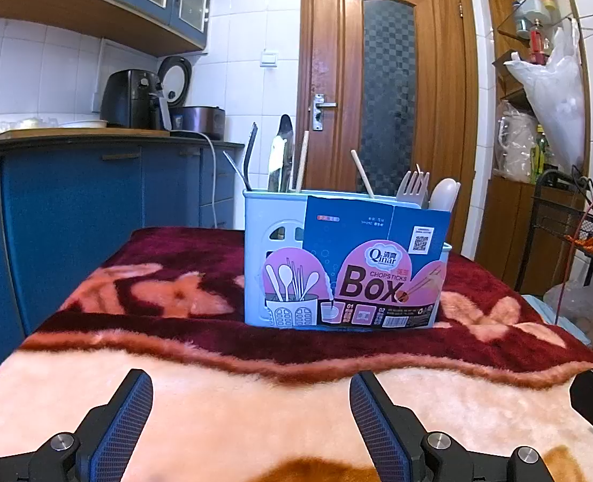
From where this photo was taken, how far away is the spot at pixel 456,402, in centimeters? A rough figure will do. 19 centimeters
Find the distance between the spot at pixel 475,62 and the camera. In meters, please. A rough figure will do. 1.27 meters
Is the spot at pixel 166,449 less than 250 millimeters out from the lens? yes
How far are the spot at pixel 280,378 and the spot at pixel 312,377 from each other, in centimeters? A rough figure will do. 2 centimeters
